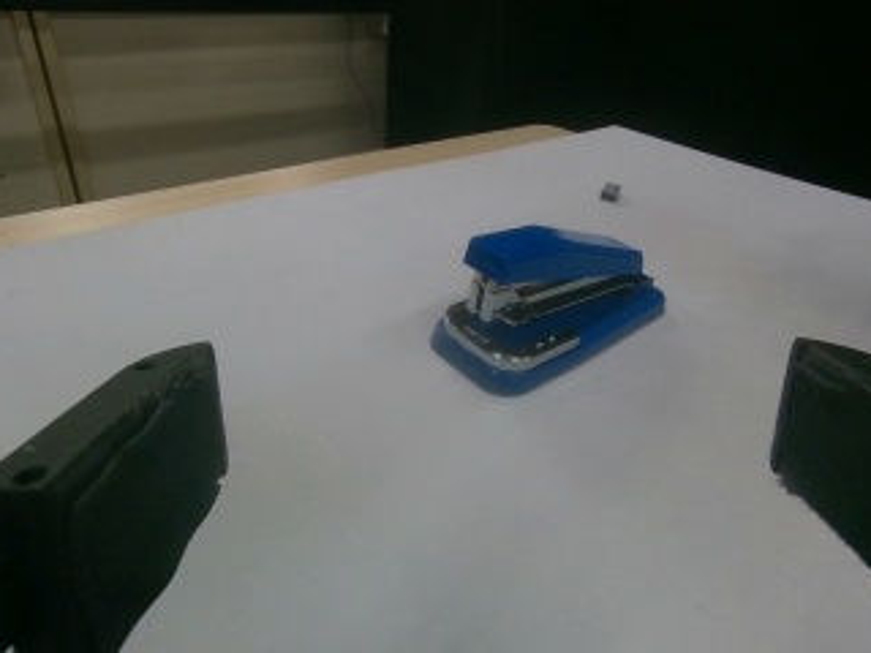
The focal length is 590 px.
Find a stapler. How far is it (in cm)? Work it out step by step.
Pixel: (564, 295)
Edge pixels: (435, 349), (627, 247)
Apparent size = sqrt((627 - 435)**2 + (349 - 247)**2) = 217 px
Physical size ~ 11.1 cm
Depth = focal length * physical size / apparent size = 590 * 11.1 / 217 = 30.2 cm
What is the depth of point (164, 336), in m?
0.276
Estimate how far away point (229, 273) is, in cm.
32.8
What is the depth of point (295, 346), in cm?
27.7
